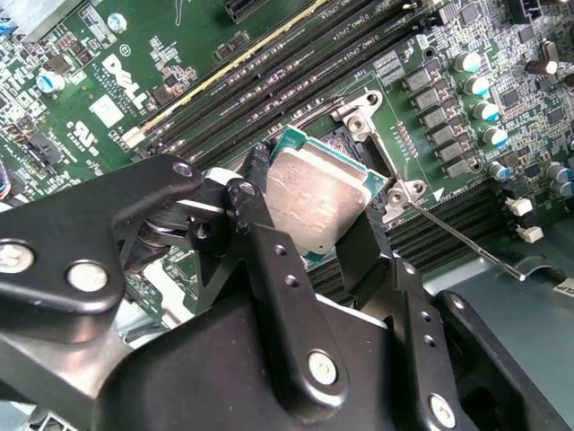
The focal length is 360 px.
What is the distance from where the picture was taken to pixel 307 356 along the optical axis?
0.211 ft

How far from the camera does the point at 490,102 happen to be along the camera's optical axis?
0.17 m

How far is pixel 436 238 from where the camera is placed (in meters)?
0.21

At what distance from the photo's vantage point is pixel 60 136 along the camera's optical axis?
0.605 feet

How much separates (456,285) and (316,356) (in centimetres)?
18.2

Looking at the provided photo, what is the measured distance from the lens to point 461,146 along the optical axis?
184 mm

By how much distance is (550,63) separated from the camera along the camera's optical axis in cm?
15.6

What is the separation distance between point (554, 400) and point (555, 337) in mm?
30

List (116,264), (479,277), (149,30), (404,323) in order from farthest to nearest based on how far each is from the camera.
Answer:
(479,277)
(149,30)
(404,323)
(116,264)

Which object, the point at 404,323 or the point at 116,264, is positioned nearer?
the point at 116,264

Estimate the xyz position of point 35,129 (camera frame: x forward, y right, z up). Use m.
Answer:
(0.182, -0.130, 0.044)

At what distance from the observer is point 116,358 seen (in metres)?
0.06

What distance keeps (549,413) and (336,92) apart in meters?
0.14

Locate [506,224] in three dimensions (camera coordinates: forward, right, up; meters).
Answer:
(0.189, 0.119, -0.006)

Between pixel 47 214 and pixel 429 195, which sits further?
pixel 429 195

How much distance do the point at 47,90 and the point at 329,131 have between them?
0.14 metres

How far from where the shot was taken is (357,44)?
0.16 metres

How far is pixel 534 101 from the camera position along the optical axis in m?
0.17

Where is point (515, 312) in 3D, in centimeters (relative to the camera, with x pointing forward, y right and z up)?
(18.3, 12.0, -5.1)

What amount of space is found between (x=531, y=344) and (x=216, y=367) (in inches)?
6.67

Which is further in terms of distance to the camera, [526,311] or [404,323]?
[526,311]

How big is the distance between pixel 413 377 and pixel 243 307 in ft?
0.13

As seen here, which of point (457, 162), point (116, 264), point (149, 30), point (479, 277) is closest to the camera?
point (116, 264)
